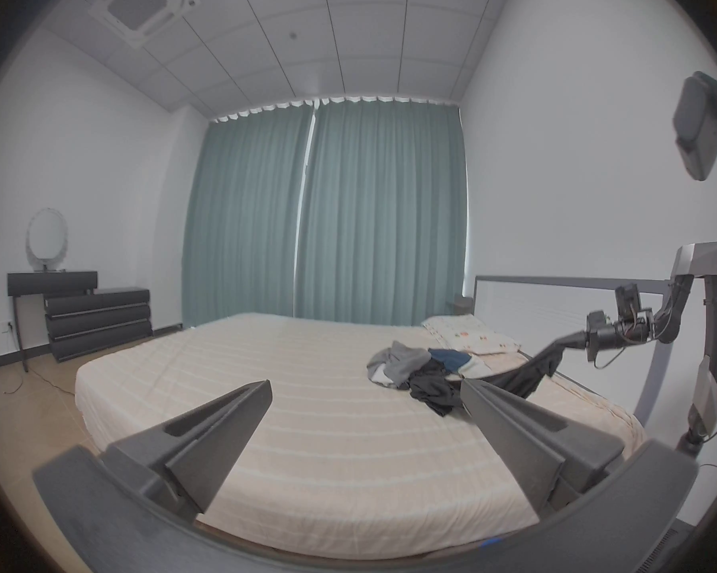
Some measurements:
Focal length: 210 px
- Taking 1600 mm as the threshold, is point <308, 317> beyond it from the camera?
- yes
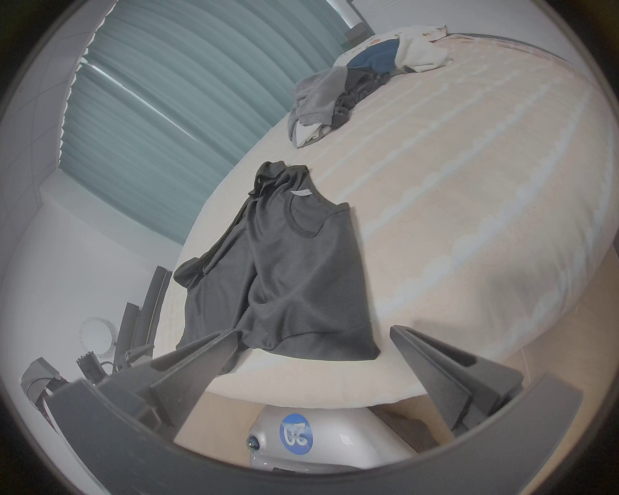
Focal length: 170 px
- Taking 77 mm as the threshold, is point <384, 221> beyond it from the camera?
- yes
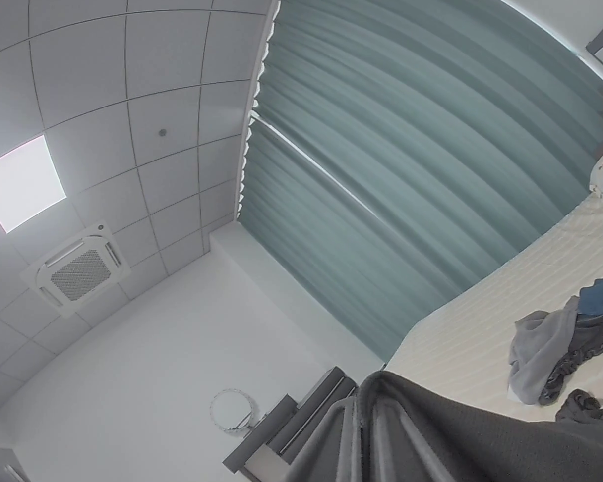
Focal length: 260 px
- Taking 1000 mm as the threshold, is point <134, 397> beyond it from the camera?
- yes
